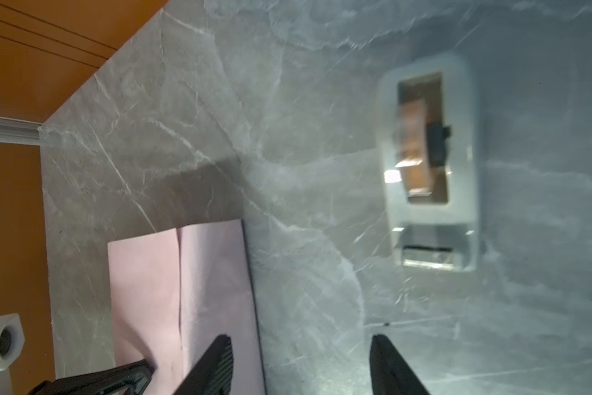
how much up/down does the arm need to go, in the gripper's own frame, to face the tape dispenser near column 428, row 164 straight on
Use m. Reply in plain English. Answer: In the wrist camera image, the vertical offset of the tape dispenser near column 428, row 164 from the gripper's pointing line is 0.03 m up.
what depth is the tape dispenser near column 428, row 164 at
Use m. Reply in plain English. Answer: The photo places the tape dispenser near column 428, row 164 at a depth of 0.15 m.
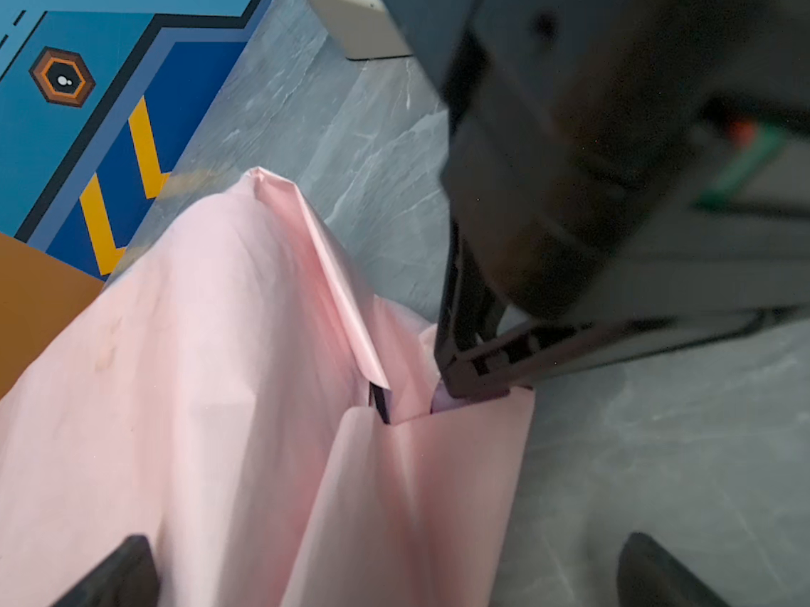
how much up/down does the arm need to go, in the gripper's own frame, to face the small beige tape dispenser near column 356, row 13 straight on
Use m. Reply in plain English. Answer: In the wrist camera image, the vertical offset of the small beige tape dispenser near column 356, row 13 from the gripper's pointing line is 0.10 m up.
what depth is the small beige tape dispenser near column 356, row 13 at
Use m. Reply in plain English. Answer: The photo places the small beige tape dispenser near column 356, row 13 at a depth of 0.28 m.
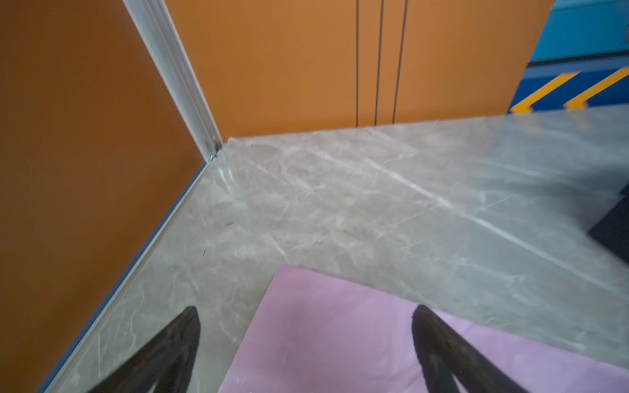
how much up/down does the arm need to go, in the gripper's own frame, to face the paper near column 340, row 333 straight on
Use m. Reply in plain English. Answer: In the wrist camera image, the vertical offset of the paper near column 340, row 333 from the gripper's pointing line is 0.11 m down.
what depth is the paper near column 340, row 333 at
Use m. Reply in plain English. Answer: The photo places the paper near column 340, row 333 at a depth of 0.20 m.
